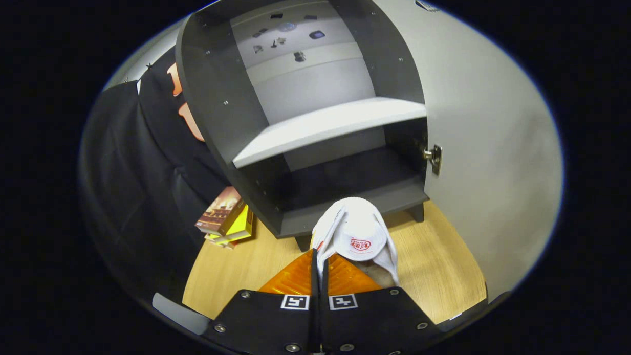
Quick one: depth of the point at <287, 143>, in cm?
24.2 centimeters
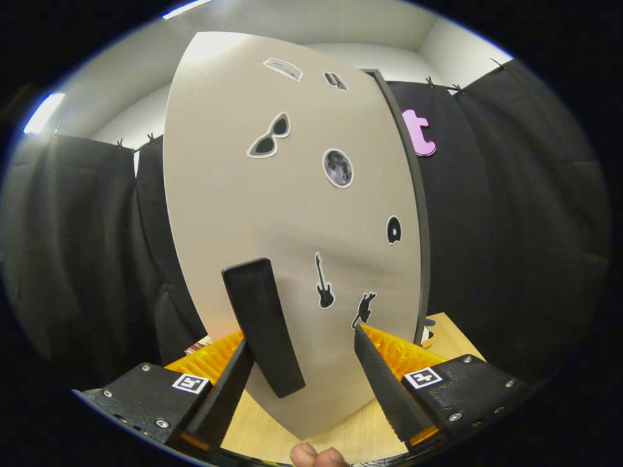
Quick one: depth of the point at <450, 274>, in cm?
75.6 centimeters
